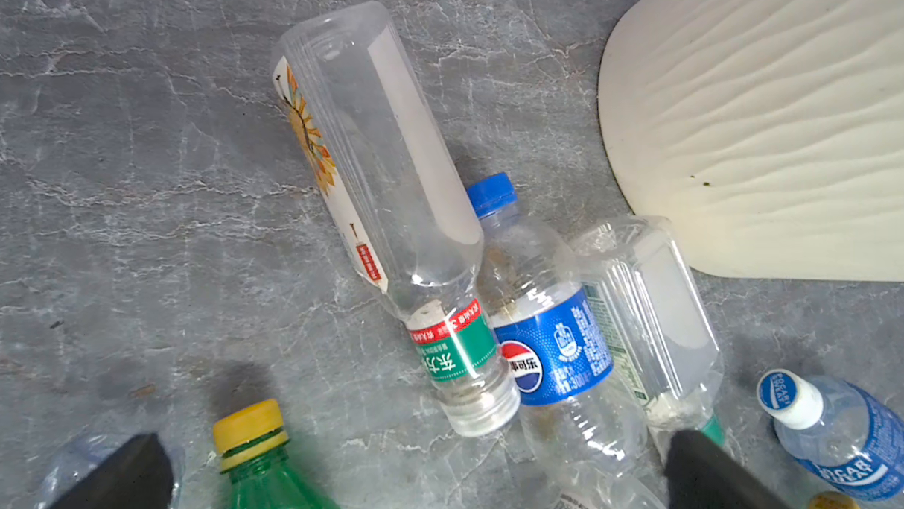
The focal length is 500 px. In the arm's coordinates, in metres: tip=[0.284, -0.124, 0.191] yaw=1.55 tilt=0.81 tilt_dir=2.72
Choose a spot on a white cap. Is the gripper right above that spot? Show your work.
White cap: at (792, 399)
Where the gripper would land: (267, 379)
Offset right in the image: about 0.328 m
Offset up in the image: about -0.020 m
Image right, in the arm's axes = (cos(yaw), sin(yaw)) = (cos(1.55), sin(1.55)) = (0.021, 1.000)
Image up, in the arm's axes = (-sin(yaw), cos(yaw)) = (-1.000, 0.021)
Move = offset right * image right + offset up * image up = 0.328 * (0.021, 1.000) + (-0.020) * (-1.000, 0.021) = (0.027, 0.328) m
New position = tip + move = (0.284, -0.124) + (0.027, 0.328) = (0.311, 0.204) m
Length of the move = sqrt(0.027^2 + 0.328^2) = 0.329 m
Lined up (within 0.02 m)? 0.329 >= 0.02, so no
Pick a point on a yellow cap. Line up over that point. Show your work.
Yellow cap: at (251, 433)
Where the gripper would land: (267, 379)
Offset right in the image: about -0.011 m
Offset up in the image: about -0.018 m
Image right, in the arm's axes = (cos(yaw), sin(yaw)) = (cos(1.55), sin(1.55)) = (0.021, 1.000)
Image up, in the arm's axes = (-sin(yaw), cos(yaw)) = (-1.000, 0.021)
Move = offset right * image right + offset up * image up = -0.011 * (0.021, 1.000) + (-0.018) * (-1.000, 0.021) = (0.018, -0.011) m
New position = tip + move = (0.284, -0.124) + (0.018, -0.011) = (0.302, -0.135) m
Length of the move = sqrt(0.018^2 + (-0.011)^2) = 0.021 m
Lined up to begin with (within 0.02 m)? 0.021 >= 0.02, so no
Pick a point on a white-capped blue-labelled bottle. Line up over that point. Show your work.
White-capped blue-labelled bottle: at (837, 430)
Where the gripper would land: (267, 379)
Offset right in the image: about 0.354 m
Offset up in the image: about -0.039 m
Image right, in the arm's axes = (cos(yaw), sin(yaw)) = (cos(1.55), sin(1.55)) = (0.021, 1.000)
Image up, in the arm's axes = (-sin(yaw), cos(yaw)) = (-1.000, 0.021)
Move = offset right * image right + offset up * image up = 0.354 * (0.021, 1.000) + (-0.039) * (-1.000, 0.021) = (0.046, 0.353) m
New position = tip + move = (0.284, -0.124) + (0.046, 0.353) = (0.330, 0.229) m
Length of the move = sqrt(0.046^2 + 0.353^2) = 0.356 m
Lined up to begin with (within 0.02 m)? 0.356 >= 0.02, so no
